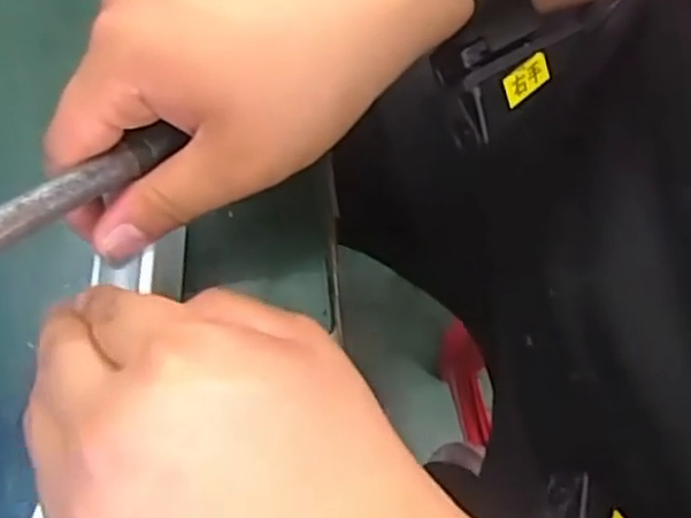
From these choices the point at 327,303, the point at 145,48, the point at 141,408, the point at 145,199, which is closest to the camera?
the point at 141,408

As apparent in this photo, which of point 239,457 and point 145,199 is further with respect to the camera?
point 145,199

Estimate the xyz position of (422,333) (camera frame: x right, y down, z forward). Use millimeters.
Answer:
(103, 100, 1049)

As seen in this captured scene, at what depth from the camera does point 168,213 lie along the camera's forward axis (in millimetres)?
281

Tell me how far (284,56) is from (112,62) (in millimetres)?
55

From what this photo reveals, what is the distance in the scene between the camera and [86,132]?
0.264 m

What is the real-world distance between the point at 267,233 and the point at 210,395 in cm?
13.8

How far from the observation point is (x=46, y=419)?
0.756 ft

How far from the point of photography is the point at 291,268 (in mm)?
332

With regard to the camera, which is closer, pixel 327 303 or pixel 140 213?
pixel 140 213

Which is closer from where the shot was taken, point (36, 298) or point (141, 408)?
point (141, 408)

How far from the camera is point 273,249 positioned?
33.4cm

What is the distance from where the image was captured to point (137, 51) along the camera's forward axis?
24.7 centimetres

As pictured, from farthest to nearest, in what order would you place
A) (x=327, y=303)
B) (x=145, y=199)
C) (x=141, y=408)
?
(x=327, y=303) → (x=145, y=199) → (x=141, y=408)

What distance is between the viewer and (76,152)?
0.885 feet

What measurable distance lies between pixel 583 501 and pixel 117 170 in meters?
0.194

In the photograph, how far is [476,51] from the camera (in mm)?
293

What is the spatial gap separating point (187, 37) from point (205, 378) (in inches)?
4.38

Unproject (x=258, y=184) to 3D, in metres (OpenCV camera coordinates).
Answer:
(-0.031, -0.026, 0.274)

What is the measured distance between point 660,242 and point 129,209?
0.196m

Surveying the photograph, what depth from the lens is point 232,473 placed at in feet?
0.678

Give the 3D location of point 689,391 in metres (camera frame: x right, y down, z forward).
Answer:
(0.118, 0.046, 0.269)

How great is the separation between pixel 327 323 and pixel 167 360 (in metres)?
0.122
